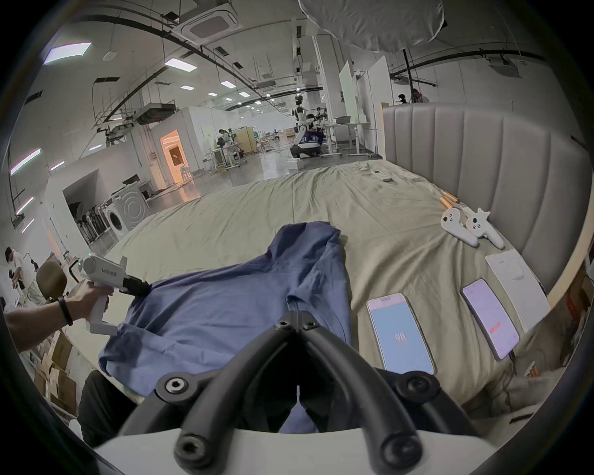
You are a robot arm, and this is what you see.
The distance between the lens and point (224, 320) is 291 mm.
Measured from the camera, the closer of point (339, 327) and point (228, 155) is point (339, 327).
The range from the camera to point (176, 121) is 4982 mm.
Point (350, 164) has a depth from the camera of 1010 mm.
